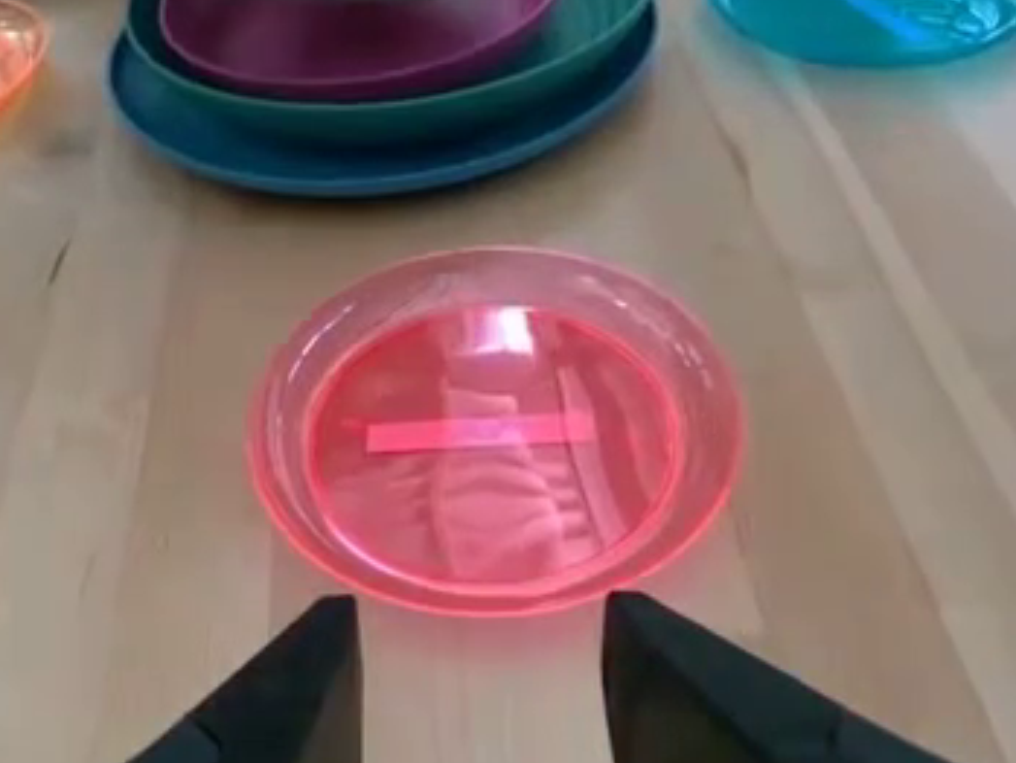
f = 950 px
I'd like to know the width of the pink plate. Tell me briefly.
Close to 16.3 cm.
What's the depth of the pink plate in this frame? Tell me briefly.
30.7 cm.
